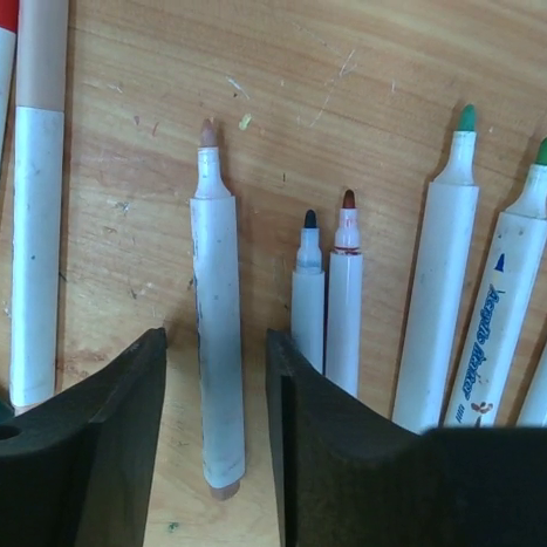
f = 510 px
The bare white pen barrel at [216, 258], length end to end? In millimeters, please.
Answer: 115 mm
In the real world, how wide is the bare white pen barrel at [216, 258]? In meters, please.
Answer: 0.012 m
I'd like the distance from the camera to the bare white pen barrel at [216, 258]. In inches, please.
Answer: 5.5 in
